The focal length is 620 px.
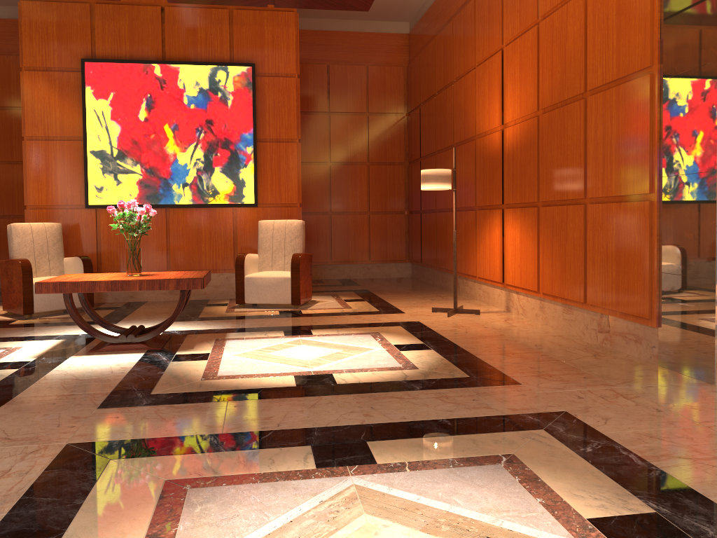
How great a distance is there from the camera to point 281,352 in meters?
4.49

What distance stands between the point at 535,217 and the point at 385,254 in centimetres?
477

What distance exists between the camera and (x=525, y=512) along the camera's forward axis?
1.99 metres

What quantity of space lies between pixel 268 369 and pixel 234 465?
1.56 meters

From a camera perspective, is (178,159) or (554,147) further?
(178,159)

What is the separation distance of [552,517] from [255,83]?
658cm

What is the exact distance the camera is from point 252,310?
21.7 feet

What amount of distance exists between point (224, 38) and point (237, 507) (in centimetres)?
654

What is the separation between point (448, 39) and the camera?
26.1ft

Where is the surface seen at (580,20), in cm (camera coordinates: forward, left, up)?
(472, -169, 170)

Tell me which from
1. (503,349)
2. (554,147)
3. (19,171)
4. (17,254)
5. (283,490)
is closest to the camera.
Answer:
(283,490)

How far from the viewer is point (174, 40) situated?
24.4ft

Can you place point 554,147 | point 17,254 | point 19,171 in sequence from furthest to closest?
point 19,171 > point 17,254 > point 554,147

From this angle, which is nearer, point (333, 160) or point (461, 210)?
point (461, 210)

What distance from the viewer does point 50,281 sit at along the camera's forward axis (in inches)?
176

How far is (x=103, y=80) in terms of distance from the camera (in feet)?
23.8

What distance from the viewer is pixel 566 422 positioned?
2.87 meters

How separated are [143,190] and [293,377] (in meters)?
4.44

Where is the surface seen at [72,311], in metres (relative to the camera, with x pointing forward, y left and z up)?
(4.57, 2.11, -0.50)

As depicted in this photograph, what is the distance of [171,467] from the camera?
2.39 m

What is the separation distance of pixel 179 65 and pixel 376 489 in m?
6.40

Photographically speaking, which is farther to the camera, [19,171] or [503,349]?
[19,171]

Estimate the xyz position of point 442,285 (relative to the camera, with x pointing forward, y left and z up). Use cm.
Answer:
(859, -116, -57)
